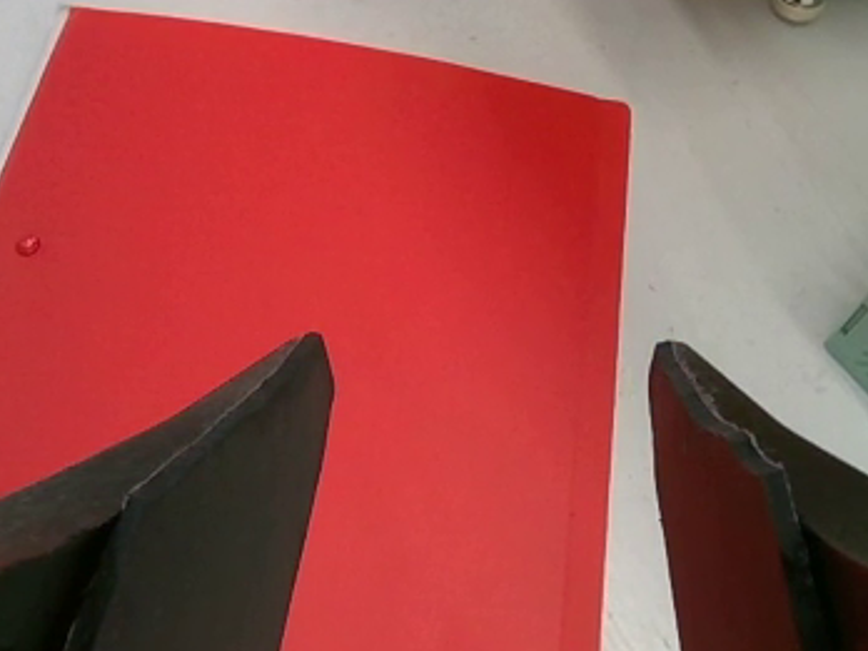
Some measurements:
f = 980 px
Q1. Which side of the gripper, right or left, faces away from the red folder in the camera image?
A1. right

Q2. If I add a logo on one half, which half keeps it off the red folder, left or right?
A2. right

